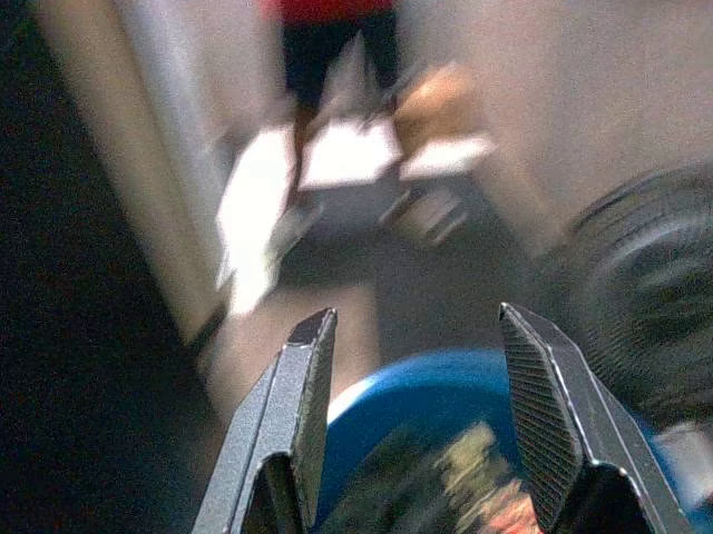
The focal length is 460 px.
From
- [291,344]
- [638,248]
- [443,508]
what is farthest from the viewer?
[638,248]

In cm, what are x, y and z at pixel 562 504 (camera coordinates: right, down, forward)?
(3.3, 3.9, 7.5)

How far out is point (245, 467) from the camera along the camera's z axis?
6.7 centimetres

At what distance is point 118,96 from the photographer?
837 mm

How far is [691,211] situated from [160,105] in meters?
0.934

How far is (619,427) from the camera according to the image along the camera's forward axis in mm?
71

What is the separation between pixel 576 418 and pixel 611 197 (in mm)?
590

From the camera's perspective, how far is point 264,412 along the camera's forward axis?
7.5cm

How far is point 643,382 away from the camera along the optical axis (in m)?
0.596

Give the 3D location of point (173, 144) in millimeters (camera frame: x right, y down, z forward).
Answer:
(-399, -265, 966)

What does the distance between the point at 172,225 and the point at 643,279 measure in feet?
2.781

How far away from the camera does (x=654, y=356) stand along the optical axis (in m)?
0.589

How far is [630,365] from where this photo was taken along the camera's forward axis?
0.595 m

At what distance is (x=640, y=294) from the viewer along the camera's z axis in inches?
22.46

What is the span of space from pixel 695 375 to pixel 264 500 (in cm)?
68.9

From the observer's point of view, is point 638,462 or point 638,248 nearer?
point 638,462

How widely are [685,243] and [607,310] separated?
0.119 meters

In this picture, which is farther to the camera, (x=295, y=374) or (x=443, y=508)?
(x=443, y=508)

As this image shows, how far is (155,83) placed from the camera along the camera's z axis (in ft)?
3.029

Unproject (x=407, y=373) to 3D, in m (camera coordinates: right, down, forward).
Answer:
(0.047, 0.107, 0.463)

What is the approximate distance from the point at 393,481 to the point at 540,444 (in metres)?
0.391

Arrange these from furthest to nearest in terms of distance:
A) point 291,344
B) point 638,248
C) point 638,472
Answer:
point 638,248, point 291,344, point 638,472

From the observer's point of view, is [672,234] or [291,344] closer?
[291,344]
